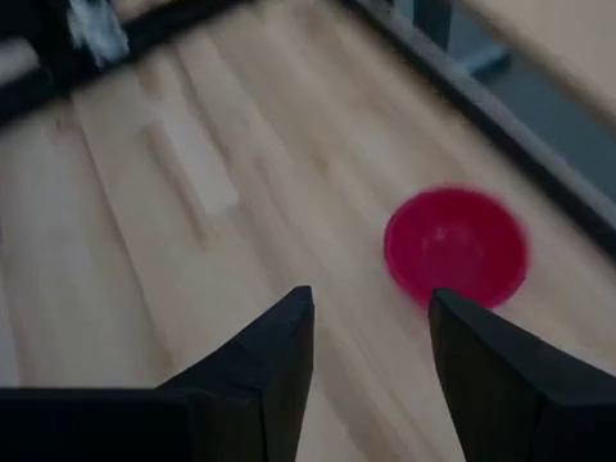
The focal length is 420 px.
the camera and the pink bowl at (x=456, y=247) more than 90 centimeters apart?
no
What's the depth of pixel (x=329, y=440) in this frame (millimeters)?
approx. 331 millimeters
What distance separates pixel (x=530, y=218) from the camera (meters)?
approx. 0.379 meters
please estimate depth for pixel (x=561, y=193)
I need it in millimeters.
approx. 373 millimeters
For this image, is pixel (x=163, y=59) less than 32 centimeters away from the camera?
no
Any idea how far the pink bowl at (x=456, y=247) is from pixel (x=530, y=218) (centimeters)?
approx. 8.0 centimeters
